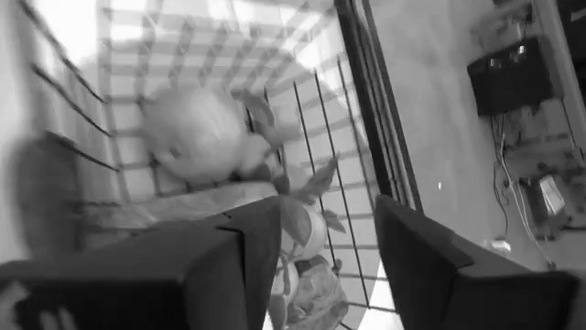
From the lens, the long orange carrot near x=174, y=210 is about 215 millimeters away.
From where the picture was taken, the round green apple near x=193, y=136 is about 204 millimeters away.
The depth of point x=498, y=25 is 2566 millimeters.
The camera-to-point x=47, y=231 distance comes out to 190 millimeters.
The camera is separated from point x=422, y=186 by 1900 millimeters.
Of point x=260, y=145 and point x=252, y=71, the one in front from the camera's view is point x=260, y=145.
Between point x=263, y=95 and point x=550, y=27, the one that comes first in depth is point x=263, y=95.
